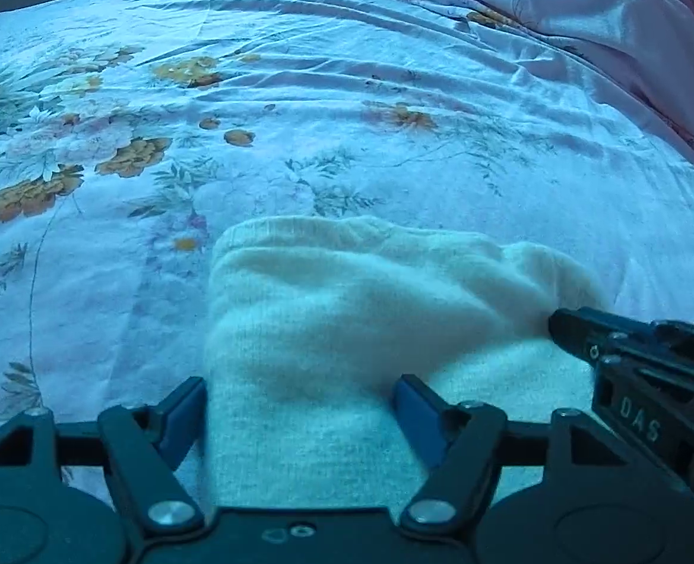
Query: Locate the floral bedsheet and estimate the distance from the camera (inches).
Result: (256, 57), 15.2 inches
Query: What's the camera's distance to the cream knit garment at pixel (345, 306)?
Result: about 6.1 inches
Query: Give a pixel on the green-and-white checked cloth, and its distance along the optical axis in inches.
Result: I don't see the green-and-white checked cloth anywhere in the frame.
Query: Please tell me the depth of the surface at (610, 301) as seen from the camera.
Result: about 8.6 inches
Query: Judging from the image, how far is the surface at (85, 107) from the surface at (673, 343)?
Result: about 15.8 inches
